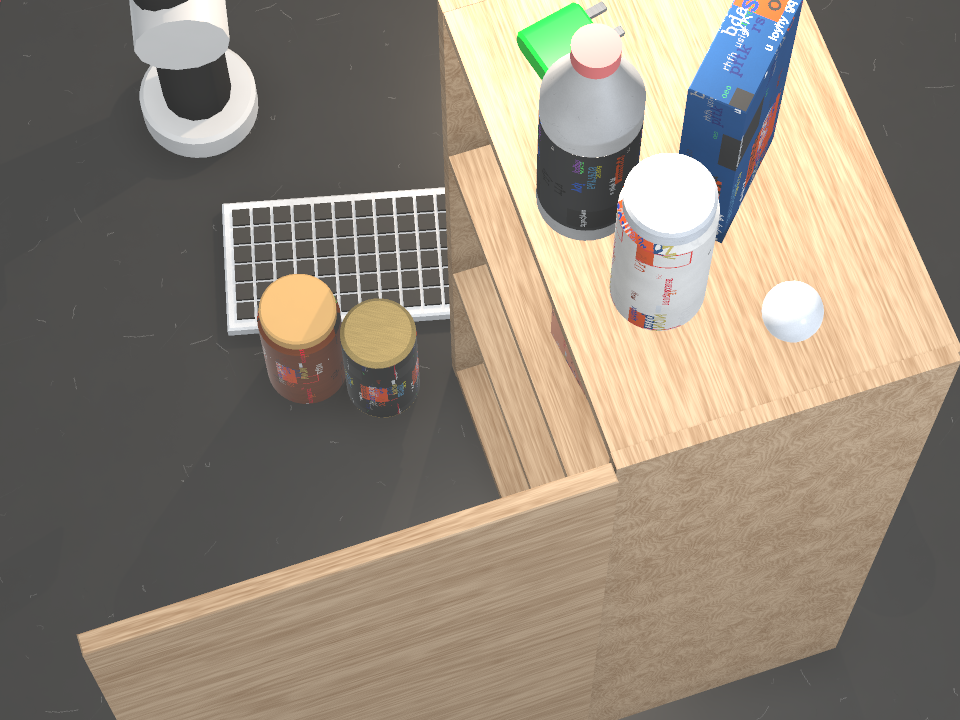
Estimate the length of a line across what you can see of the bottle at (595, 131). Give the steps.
Actual size ≈ 6.2 cm
Opposite edges: (538, 129), (641, 134)
Size in pixels = √((641 − 538)² + (134 − 129)²) = 103 px
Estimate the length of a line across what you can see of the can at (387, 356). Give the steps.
Actual size ≈ 6.4 cm
Opposite edges: (344, 363), (417, 352)
Size in pixels = √((417 − 344)² + (363 − 352)²) = 74 px
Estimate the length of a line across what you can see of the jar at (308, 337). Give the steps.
Actual size ≈ 6.7 cm
Opposite edges: (262, 345), (339, 332)
Size in pixels = √((339 − 262)² + (345 − 332)²) = 78 px
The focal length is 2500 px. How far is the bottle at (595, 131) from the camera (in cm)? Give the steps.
Distance from the camera = focal length × actual size ÷ size in pixels = 2500 × 6.2 ÷ 103 = 150.5 cm
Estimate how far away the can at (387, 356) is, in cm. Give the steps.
Distance from the camera = focal length × actual size ÷ size in pixels = 2500 × 6.4 ÷ 74 = 216.2 cm
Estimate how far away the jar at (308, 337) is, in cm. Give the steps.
Distance from the camera = focal length × actual size ÷ size in pixels = 2500 × 6.7 ÷ 78 = 214.7 cm
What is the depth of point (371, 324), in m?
2.16
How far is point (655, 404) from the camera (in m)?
1.57
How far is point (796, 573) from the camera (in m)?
1.91
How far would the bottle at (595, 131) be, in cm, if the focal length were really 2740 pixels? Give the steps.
Distance from the camera = focal length × actual size ÷ size in pixels = 2740 × 6.2 ÷ 103 = 164.9 cm
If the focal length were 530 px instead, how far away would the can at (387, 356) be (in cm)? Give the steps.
Distance from the camera = focal length × actual size ÷ size in pixels = 530 × 6.4 ÷ 74 = 45.8 cm
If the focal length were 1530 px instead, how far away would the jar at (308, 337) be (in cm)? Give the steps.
Distance from the camera = focal length × actual size ÷ size in pixels = 1530 × 6.7 ÷ 78 = 131.4 cm
